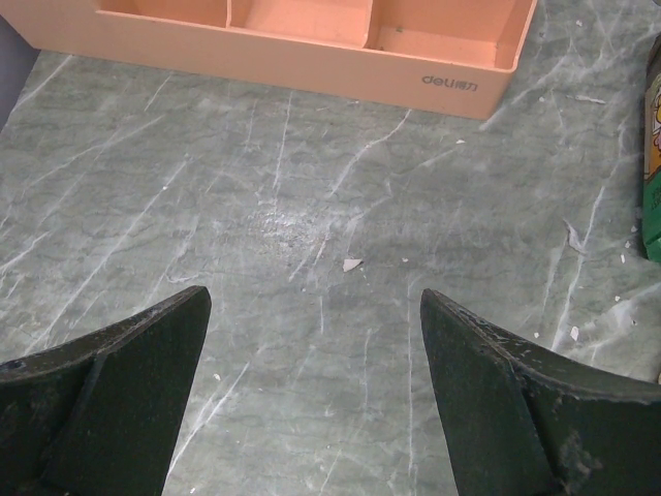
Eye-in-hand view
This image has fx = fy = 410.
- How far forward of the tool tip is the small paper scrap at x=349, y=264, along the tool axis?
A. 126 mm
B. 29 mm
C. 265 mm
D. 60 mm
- D. 60 mm
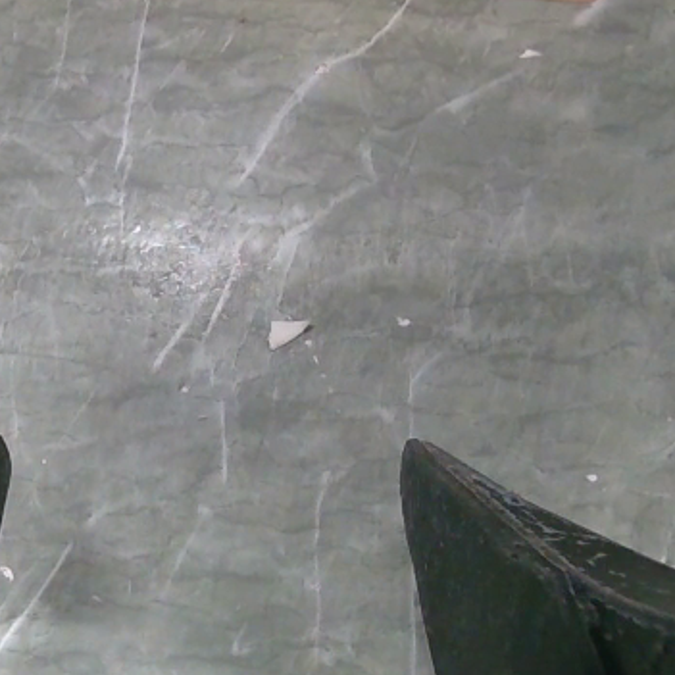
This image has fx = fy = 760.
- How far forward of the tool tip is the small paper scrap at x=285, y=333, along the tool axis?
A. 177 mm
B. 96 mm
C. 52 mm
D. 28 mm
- C. 52 mm
